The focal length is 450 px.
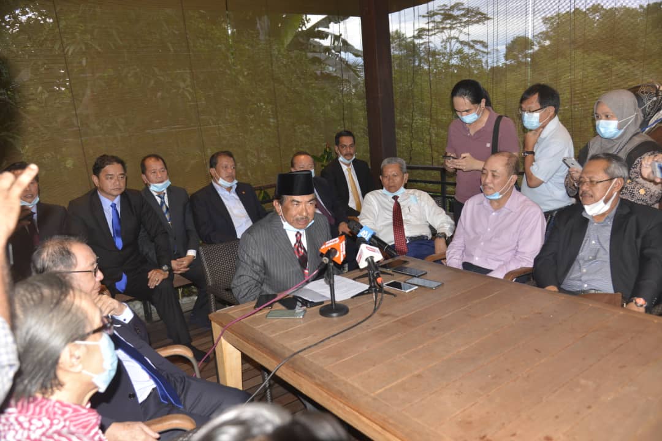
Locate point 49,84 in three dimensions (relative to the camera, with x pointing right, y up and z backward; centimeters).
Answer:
(-288, 140, -462)

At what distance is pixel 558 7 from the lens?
470 centimetres

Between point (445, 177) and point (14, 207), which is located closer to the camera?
point (14, 207)

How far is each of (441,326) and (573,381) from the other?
21.8 inches

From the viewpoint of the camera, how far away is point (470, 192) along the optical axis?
12.5 feet

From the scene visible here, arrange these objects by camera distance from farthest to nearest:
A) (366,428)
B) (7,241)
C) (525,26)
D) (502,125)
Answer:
(525,26)
(502,125)
(366,428)
(7,241)

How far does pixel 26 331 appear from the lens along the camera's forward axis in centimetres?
106

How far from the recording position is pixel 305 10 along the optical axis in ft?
21.2

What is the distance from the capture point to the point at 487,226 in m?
3.15

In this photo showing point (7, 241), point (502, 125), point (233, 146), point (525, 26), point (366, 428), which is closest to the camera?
point (7, 241)

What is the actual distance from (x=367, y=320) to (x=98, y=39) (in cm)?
459

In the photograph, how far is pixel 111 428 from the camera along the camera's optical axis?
159 cm

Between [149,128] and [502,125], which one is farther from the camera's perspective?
[149,128]

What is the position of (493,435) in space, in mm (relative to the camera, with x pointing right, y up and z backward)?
(439, -582, -1221)

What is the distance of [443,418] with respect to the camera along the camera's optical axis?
131cm

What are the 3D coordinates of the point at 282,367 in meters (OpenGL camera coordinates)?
(-0.18, -0.56, -1.72)

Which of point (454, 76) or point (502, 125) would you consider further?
point (454, 76)

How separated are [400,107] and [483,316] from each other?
17.0 feet

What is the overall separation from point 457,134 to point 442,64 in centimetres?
249

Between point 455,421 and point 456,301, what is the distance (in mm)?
913

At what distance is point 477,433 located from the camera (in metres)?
1.23

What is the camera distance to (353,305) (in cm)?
221

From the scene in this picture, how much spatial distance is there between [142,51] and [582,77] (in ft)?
15.7
